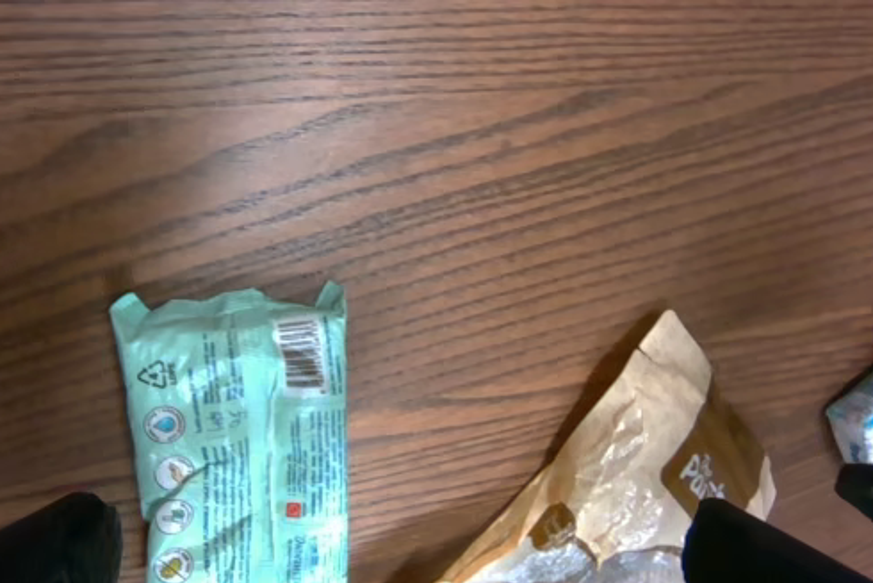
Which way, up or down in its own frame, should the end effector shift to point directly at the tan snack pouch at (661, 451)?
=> down
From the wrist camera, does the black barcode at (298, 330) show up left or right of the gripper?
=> left
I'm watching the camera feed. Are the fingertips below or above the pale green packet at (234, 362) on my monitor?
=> below
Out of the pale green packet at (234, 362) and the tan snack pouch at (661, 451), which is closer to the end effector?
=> pale green packet
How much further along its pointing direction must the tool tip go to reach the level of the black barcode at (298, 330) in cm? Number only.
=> 10.9
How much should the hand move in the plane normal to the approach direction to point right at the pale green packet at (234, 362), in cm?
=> 5.1 left; 2.5 down
